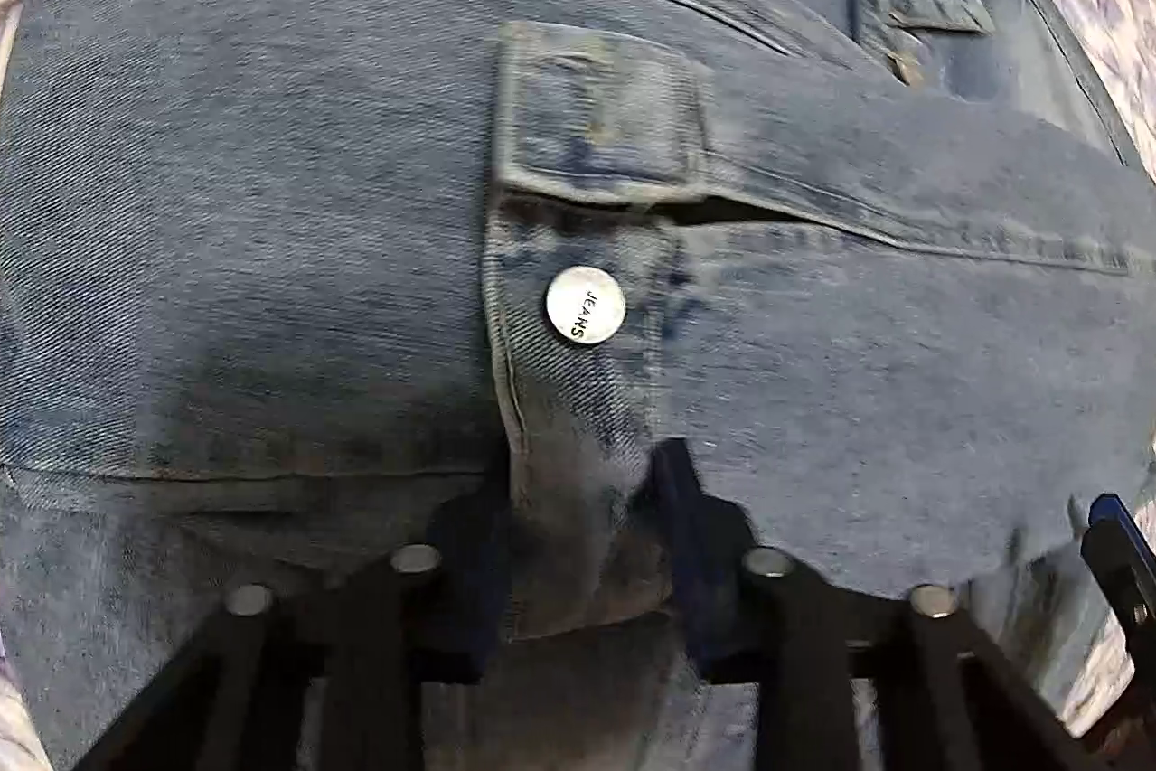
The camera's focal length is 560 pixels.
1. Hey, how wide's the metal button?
15mm.
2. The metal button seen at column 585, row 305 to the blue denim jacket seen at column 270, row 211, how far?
60mm.
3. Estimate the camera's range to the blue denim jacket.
88mm.
